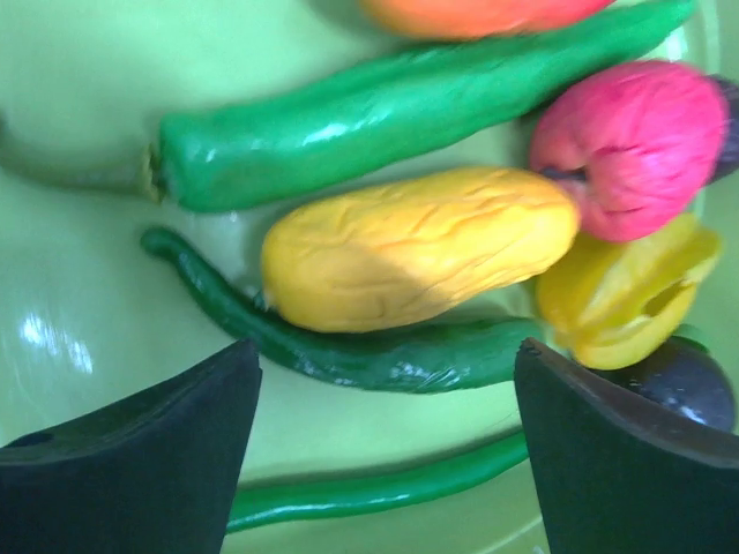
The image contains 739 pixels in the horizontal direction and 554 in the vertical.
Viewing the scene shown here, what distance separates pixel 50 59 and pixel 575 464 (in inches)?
6.80

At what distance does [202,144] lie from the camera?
5.51 inches

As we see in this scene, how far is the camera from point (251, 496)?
0.631 ft

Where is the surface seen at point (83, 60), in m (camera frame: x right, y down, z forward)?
(-0.083, -0.063, 0.149)

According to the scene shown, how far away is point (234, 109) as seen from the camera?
147mm

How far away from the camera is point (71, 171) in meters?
0.148

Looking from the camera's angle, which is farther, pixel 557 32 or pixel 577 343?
pixel 577 343

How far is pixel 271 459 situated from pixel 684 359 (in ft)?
0.610

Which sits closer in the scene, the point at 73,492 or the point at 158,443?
the point at 73,492

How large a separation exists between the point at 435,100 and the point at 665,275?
0.120m

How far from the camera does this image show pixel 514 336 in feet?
0.663

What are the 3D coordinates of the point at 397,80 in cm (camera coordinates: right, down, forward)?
(0.9, -6.3, 16.0)

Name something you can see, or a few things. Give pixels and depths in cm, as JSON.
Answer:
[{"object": "yellow vegetable", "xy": [416, 248], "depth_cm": 15.6}]

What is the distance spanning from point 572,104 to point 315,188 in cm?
10.0

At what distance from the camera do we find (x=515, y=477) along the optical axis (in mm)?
239

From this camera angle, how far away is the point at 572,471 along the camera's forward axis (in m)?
0.099

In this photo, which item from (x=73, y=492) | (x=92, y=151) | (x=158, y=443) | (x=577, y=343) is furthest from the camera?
(x=577, y=343)

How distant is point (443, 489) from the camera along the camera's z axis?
222 millimetres
